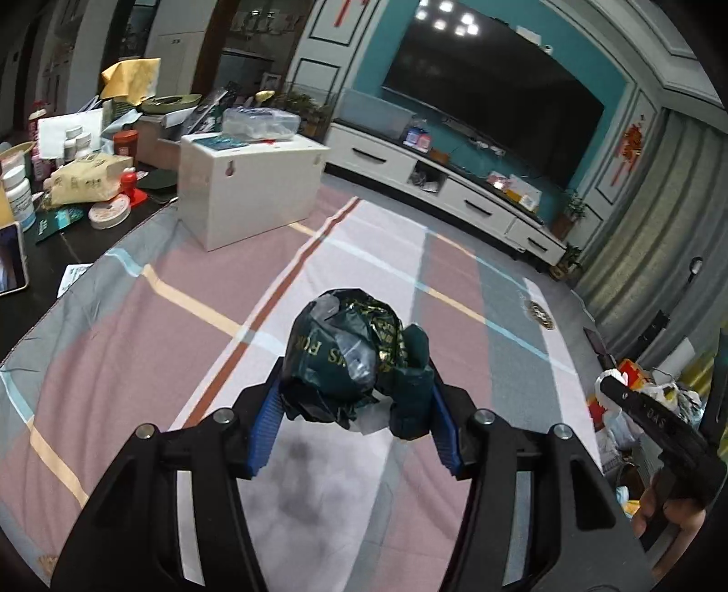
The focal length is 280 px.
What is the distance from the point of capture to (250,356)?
225 millimetres

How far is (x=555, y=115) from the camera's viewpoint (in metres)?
1.403

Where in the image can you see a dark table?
[31,253]

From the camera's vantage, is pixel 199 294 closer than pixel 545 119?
Yes

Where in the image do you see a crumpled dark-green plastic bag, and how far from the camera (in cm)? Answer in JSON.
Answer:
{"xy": [345, 360], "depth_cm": 9.2}

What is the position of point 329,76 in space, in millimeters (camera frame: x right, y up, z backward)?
(-172, 1600, -1606)

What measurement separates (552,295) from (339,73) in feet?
7.694

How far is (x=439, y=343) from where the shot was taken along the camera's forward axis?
322 millimetres

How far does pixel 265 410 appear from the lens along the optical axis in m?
0.083

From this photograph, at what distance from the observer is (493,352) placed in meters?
0.345

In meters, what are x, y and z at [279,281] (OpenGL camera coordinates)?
(-0.082, 0.013, -0.305)

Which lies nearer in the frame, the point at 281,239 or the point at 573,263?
the point at 281,239

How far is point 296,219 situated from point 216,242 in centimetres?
14.0

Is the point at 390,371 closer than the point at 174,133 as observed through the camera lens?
Yes

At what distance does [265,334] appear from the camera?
0.248 meters

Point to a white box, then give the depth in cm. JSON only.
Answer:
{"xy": [249, 186], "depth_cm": 28.6}

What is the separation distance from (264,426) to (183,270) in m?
0.251

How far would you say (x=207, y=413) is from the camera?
175mm

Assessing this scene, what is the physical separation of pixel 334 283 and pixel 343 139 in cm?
164.2

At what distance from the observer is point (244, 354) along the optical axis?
22.5 cm
